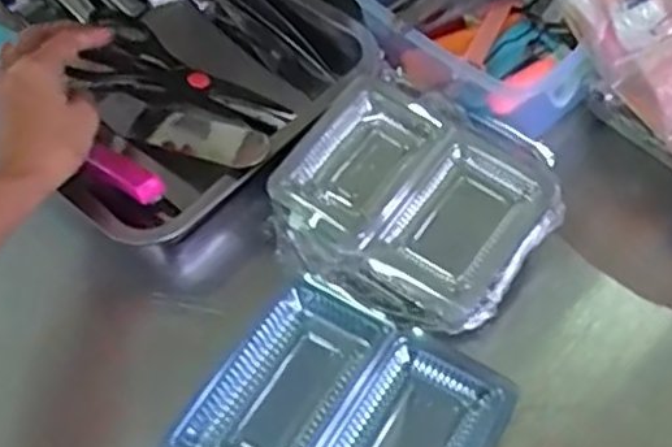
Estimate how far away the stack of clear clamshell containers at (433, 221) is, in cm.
57.5
